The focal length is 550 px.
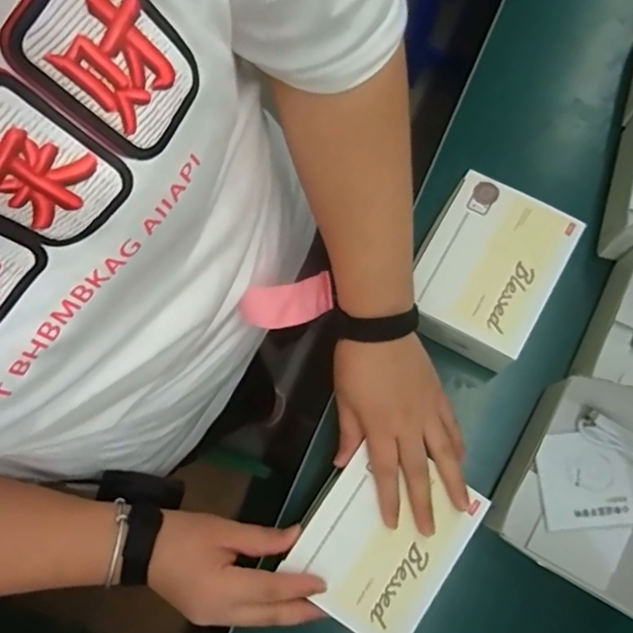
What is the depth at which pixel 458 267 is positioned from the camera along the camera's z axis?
1.617ft

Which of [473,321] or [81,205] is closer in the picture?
[81,205]

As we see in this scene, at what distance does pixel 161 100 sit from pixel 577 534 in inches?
18.91

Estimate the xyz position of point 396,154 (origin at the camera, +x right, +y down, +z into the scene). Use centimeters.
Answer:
(5.3, -10.6, 36.0)

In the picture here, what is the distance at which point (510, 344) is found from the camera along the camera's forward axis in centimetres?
46.5

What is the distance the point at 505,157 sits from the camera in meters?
0.594

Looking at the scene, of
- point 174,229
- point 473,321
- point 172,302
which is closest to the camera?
point 174,229

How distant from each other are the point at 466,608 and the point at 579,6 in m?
0.651

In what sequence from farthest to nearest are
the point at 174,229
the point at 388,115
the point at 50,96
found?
the point at 388,115 → the point at 174,229 → the point at 50,96

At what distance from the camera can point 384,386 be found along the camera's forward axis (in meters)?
0.428

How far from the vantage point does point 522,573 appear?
53.4 cm

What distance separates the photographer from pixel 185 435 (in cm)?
50.8

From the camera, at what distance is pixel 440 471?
437mm

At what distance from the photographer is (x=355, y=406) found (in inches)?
17.27

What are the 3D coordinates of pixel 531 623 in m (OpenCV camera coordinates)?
(0.203, 0.290, 0.517)

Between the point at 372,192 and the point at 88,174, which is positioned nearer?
the point at 88,174

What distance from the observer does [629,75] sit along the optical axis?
0.586 m

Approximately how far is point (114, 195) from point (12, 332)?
0.062 m

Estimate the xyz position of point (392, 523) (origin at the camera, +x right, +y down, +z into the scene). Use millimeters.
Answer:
(60, 162, 430)

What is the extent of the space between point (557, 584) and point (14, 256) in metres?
0.549

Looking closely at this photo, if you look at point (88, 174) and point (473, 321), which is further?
point (473, 321)

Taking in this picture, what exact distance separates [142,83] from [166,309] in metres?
0.138

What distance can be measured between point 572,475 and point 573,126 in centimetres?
35.8
